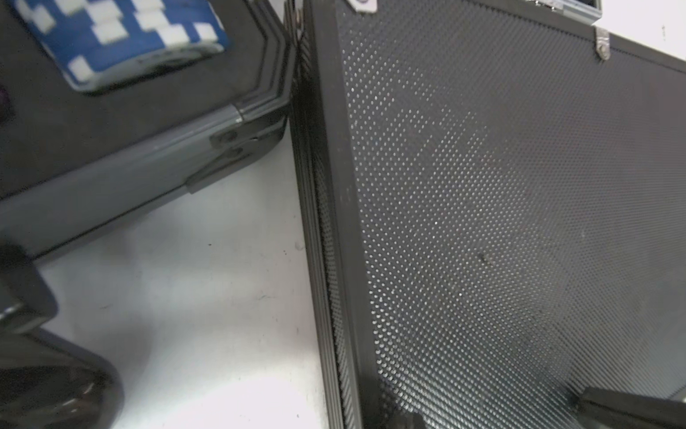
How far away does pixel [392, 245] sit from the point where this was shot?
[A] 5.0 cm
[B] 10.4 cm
B
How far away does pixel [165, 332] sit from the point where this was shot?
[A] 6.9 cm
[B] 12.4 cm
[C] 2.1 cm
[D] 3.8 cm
B
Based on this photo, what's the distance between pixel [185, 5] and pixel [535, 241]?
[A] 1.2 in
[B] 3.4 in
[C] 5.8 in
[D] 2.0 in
C
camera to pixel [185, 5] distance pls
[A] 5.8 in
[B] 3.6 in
B
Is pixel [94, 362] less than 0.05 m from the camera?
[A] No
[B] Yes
A
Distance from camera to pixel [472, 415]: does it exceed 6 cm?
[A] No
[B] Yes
B
